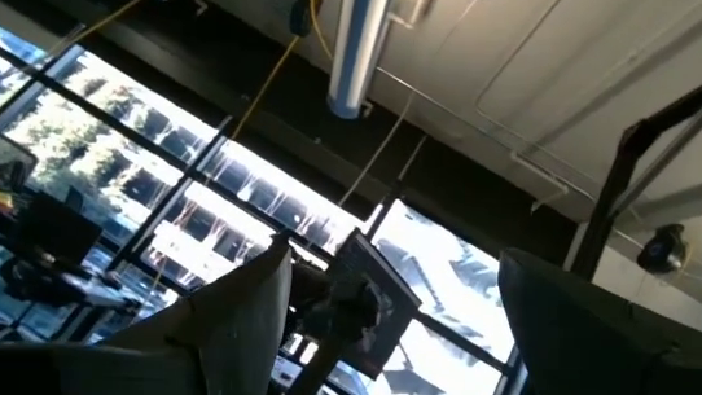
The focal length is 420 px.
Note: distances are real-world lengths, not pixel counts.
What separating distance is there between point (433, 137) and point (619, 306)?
144.16 inches

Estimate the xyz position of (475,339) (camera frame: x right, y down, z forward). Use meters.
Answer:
(1.053, 1.198, 3.525)

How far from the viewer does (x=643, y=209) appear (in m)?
3.022

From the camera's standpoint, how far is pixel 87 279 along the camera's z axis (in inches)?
78.22

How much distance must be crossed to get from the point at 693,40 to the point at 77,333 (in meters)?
3.226

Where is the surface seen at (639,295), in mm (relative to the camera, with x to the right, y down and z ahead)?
(2292, 782, 3292)

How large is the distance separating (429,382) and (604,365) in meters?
3.771

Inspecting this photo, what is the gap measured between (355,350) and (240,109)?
2.618 meters

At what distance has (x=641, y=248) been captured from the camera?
10.739ft

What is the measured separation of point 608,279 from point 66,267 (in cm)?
364.0

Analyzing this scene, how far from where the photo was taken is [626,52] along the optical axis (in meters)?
2.126

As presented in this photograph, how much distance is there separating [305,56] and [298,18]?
519 millimetres

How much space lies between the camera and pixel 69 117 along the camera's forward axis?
11.443 feet

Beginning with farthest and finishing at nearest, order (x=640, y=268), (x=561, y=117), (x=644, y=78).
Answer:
1. (x=640, y=268)
2. (x=561, y=117)
3. (x=644, y=78)

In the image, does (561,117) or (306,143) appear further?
(306,143)

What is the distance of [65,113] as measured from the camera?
3.488 metres

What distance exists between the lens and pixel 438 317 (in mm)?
3516

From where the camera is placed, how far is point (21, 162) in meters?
2.496

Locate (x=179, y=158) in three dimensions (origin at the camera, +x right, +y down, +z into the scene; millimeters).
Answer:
(-1457, -331, 3567)

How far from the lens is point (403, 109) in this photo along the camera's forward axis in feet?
11.404

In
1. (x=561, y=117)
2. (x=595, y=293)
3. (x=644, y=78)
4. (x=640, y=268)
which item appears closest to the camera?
(x=595, y=293)

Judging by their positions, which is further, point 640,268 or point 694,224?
point 640,268
